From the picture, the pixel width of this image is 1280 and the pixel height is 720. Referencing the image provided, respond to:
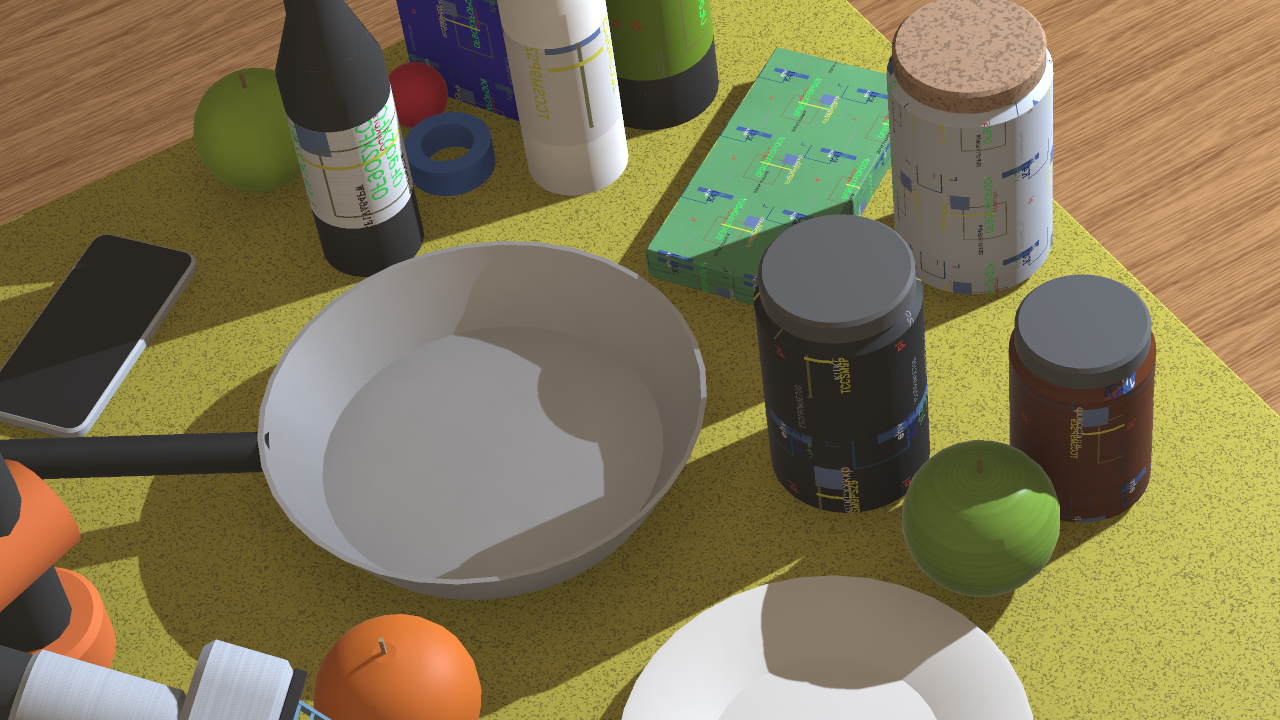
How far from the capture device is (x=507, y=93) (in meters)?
1.681

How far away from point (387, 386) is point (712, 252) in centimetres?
19.6

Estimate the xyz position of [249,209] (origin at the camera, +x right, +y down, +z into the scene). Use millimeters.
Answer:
(-232, -90, 1669)

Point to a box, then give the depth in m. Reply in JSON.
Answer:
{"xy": [776, 171], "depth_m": 1.611}

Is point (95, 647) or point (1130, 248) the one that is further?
point (1130, 248)

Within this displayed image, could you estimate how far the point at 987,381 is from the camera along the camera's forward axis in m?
1.518

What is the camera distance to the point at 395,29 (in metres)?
2.687

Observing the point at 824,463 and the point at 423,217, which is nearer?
the point at 824,463

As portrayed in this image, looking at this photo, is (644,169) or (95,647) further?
(644,169)

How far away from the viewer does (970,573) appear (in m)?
1.381

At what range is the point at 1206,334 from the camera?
2.321 meters

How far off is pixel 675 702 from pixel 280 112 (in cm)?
45.9

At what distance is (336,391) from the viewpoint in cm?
154.6

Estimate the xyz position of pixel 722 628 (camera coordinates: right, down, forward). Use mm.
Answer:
(41, 135, 1410)

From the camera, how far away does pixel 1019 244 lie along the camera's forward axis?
153.3 centimetres

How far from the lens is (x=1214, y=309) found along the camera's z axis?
92.06 inches

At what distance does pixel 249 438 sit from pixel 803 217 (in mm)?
338

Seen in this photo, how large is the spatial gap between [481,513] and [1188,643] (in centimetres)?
37.4
